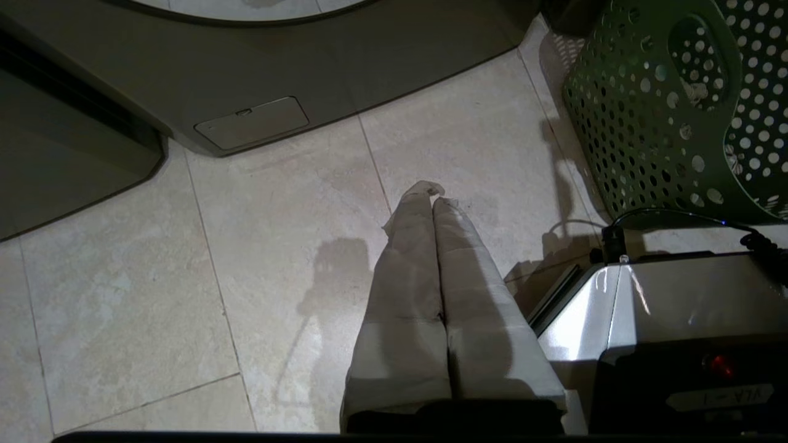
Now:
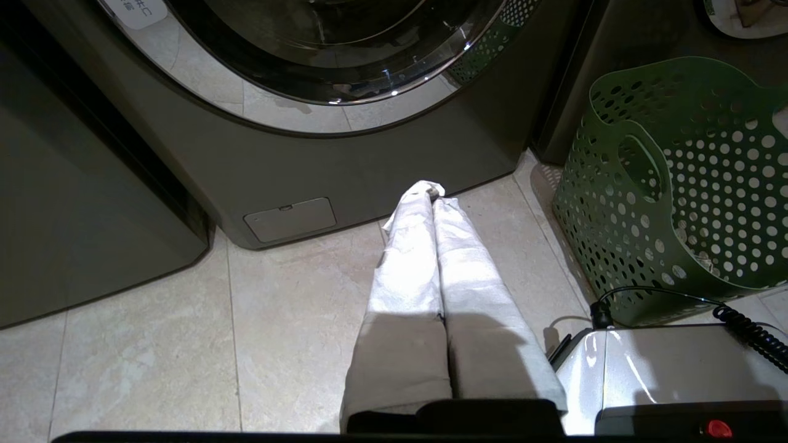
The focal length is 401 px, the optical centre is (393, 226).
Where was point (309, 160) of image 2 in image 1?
[264, 55]
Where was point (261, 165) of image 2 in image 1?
[200, 66]
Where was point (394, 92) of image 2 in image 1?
out of view
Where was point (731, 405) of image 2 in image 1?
[739, 337]
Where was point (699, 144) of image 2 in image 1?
[764, 8]
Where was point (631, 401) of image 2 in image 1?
[638, 339]
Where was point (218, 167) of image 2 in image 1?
[143, 74]
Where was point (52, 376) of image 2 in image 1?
[24, 305]
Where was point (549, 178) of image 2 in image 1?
[561, 52]
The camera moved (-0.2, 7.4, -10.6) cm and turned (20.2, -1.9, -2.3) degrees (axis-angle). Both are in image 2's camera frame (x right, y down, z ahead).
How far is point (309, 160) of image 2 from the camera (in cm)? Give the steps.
Match in image 1: (264, 55)
Lens distortion: small
Corrected for the turn = (264, 55) rotated by (-20.2, 1.9, 2.3) degrees = (292, 202)
Parallax in y = 202 - 160 = 42 px
Pixels from centre = 202 - 226 = -24 px
Depth = (focal length · move down - pixels from centre · move ahead) / parallax = (401 · 7.4 - (-24) · (-10.6)) / 42 = (2967.4 - 254.4) / 42 = 2713 / 42 = 64.6 cm
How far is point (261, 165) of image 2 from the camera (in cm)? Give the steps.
Match in image 1: (200, 66)
Lens distortion: small
Corrected for the turn = (200, 66) rotated by (-20.2, 1.9, 2.3) degrees = (233, 210)
Parallax in y = 210 - 165 = 45 px
Pixels from centre = 210 - 226 = -16 px
Depth = (focal length · move down - pixels from centre · move ahead) / parallax = (401 · 7.4 - (-16) · (-10.6)) / 45 = (2967.4 - 169.6) / 45 = 2797.8 / 45 = 62.2 cm
